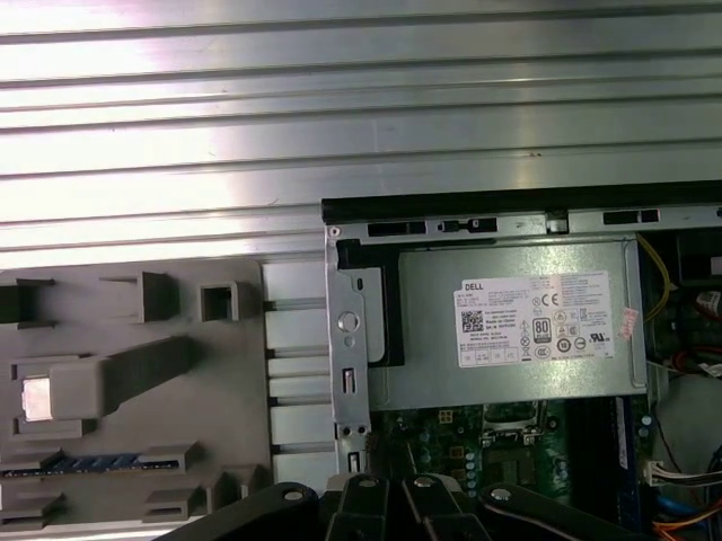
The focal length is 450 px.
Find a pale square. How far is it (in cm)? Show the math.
Location: (35, 398)
Opposite edges: (34, 378), (37, 421)
Apparent span = sqrt((37 - 34)^2 + (421 - 378)^2) = 43 px
Physical span ≈ 3.4 cm
Depth = focal length * physical span / apparent span = 450 * 3.4 / 43 = 35.6 cm
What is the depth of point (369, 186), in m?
0.379
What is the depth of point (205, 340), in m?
0.368
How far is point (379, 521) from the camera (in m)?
0.090
